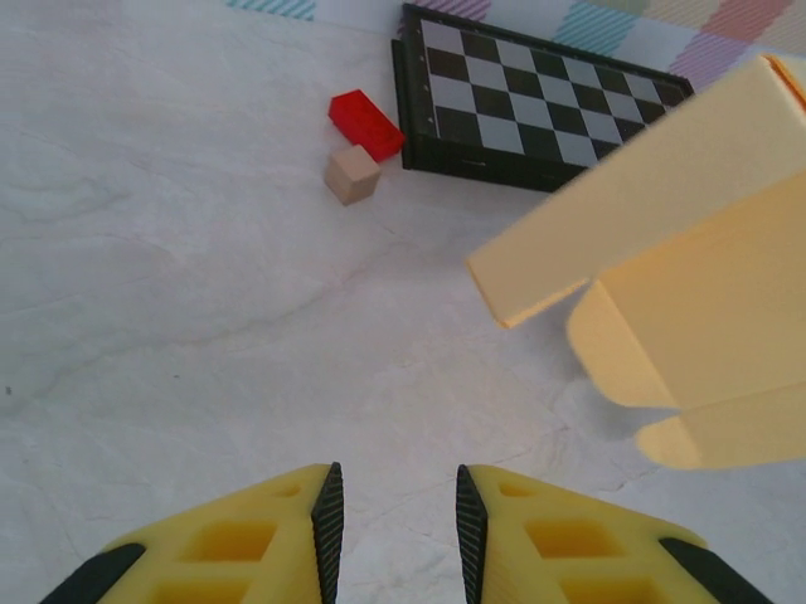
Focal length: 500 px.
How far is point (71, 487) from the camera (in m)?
0.25
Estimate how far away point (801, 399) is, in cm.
26.1
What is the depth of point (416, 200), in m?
0.42
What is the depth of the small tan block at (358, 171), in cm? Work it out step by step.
Physical span ≈ 4.4 cm
Edge pixels: (326, 184), (377, 164)
Apparent span = √((377 - 326)² + (184 - 164)²) = 55 px
Distance = focal length × physical span / apparent span = 500 × 4.4 / 55 = 40.0 cm
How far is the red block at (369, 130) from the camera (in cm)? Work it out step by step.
Physical span ≈ 6.8 cm
Edge pixels: (336, 97), (393, 154)
Apparent span = √((393 - 336)² + (154 - 97)²) = 81 px
Distance = focal length × physical span / apparent span = 500 × 6.8 / 81 = 42.0 cm
